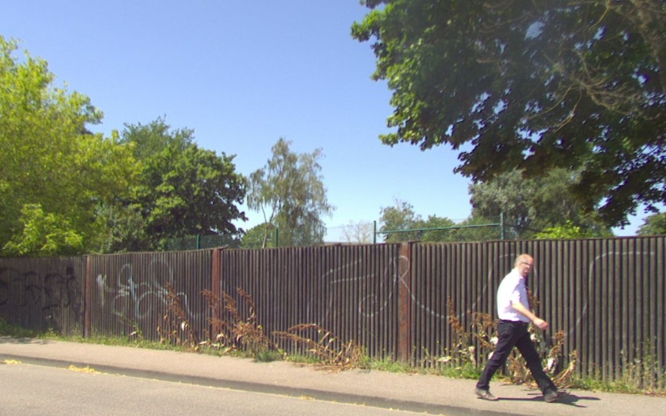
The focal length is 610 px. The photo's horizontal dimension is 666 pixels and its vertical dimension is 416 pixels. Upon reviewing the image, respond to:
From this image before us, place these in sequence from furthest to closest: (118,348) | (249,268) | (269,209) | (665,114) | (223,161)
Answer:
(269,209)
(223,161)
(665,114)
(118,348)
(249,268)

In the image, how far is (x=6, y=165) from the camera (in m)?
15.4

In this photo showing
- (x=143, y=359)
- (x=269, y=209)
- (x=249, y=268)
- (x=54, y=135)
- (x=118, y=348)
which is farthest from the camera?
(x=269, y=209)

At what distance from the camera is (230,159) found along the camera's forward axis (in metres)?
68.7

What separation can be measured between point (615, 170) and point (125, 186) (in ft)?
47.8

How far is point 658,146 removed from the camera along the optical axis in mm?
18972

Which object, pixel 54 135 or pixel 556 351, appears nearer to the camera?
pixel 556 351

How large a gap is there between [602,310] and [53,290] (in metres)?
12.1

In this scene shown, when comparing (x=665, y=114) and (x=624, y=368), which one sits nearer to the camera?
(x=624, y=368)

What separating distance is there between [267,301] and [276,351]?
101 centimetres

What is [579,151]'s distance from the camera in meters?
16.8

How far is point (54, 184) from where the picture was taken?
19.2 metres

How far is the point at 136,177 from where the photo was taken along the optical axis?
21031 mm

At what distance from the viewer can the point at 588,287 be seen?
30.0 ft

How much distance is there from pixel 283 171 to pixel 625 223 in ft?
197

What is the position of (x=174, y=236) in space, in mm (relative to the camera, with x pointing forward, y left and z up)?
(62646, 16792, -2778)

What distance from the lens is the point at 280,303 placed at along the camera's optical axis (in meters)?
11.4

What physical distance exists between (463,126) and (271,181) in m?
64.4

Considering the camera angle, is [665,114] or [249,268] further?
[665,114]

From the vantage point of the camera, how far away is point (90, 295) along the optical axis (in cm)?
1381

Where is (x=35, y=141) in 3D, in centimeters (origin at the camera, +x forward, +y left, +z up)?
(1714, 878, 198)

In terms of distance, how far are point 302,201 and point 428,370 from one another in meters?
70.6

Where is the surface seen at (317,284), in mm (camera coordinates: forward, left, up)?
(11065, 312, -1355)
